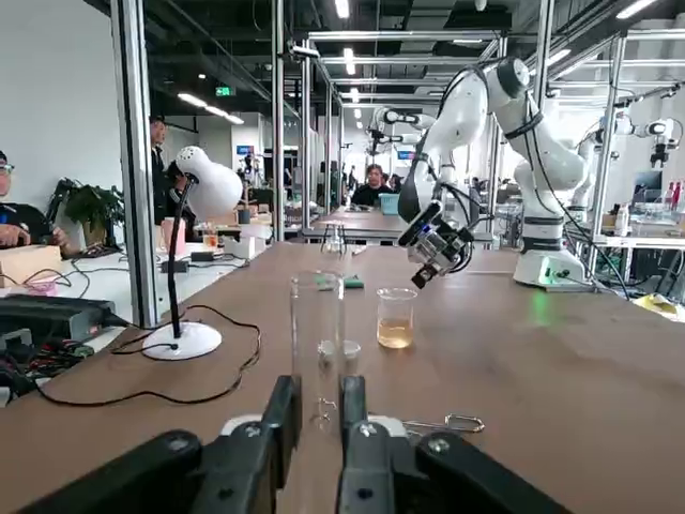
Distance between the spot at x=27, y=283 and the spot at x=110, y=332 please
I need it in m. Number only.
0.452
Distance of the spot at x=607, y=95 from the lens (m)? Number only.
2.567
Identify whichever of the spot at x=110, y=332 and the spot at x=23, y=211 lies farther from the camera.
spot at x=23, y=211
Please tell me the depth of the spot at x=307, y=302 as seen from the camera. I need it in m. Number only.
0.142
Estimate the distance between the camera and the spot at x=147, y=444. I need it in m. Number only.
0.103
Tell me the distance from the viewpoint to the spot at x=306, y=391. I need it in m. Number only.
0.142
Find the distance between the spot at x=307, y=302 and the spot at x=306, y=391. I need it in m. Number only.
0.030
